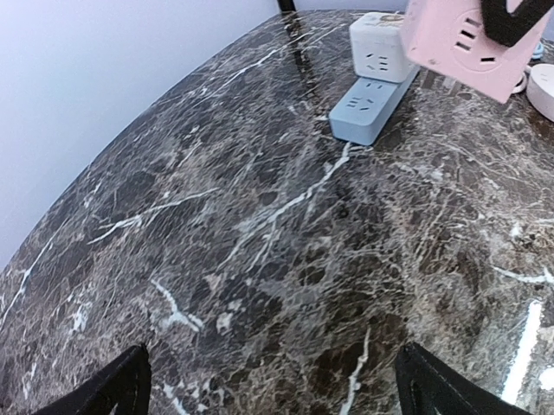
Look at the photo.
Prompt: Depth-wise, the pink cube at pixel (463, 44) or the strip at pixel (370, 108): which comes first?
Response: The pink cube

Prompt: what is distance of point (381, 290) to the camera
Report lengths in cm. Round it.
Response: Around 18 cm

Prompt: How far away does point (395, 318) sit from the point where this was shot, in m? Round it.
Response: Around 0.17 m

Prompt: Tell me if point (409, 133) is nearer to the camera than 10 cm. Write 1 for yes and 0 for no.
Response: 0

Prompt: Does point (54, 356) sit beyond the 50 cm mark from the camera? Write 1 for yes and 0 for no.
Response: 0

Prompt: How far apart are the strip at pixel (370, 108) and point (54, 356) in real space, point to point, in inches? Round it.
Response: Around 15 in

